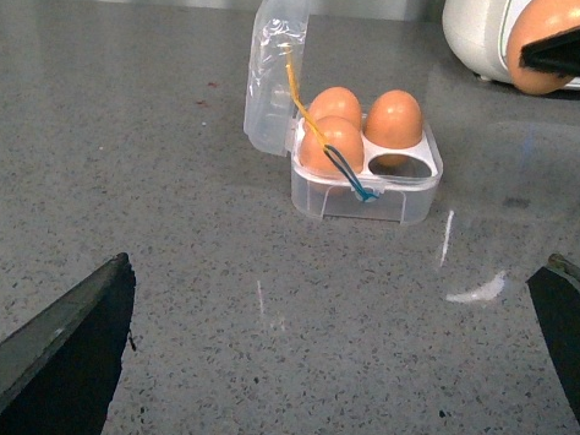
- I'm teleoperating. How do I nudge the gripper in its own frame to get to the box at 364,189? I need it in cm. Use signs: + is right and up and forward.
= 3.8, -9.2, 17.8
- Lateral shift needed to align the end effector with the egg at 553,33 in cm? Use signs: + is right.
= 11.0
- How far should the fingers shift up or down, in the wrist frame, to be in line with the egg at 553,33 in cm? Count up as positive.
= 1.3
